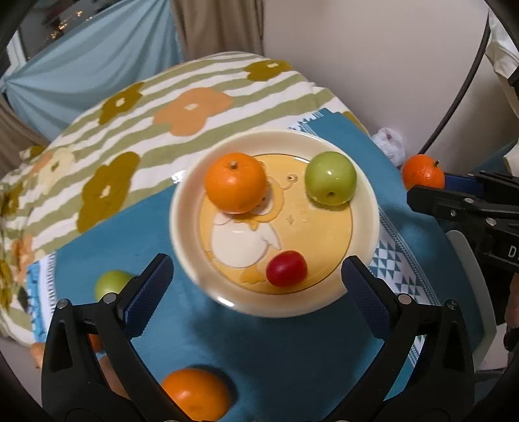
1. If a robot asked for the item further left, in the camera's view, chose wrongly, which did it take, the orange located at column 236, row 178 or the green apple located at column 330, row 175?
the green apple
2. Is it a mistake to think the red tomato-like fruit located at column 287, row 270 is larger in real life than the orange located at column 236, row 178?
yes
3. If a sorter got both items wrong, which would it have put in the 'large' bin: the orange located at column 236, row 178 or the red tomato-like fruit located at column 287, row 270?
the red tomato-like fruit
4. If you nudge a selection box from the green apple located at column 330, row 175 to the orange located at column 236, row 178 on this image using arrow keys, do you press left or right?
left
